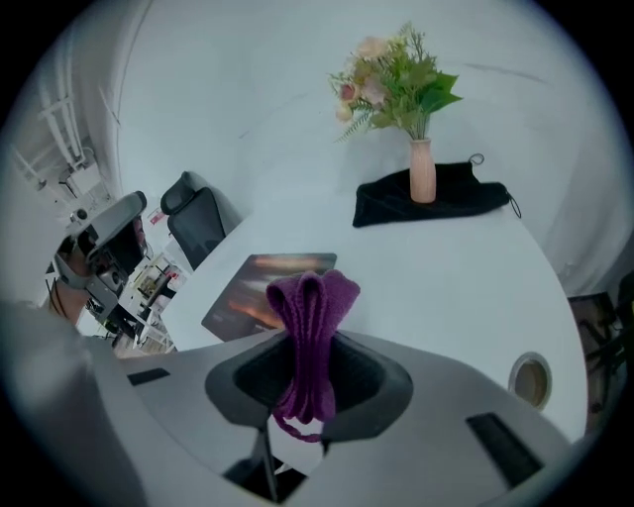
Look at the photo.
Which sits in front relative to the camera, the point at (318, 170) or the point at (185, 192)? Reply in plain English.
The closer one is the point at (318, 170).
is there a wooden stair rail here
Nope.
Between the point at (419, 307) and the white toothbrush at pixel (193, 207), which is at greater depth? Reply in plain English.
I can't spot any white toothbrush.
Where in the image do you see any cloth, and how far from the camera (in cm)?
(309, 318), 9.5cm
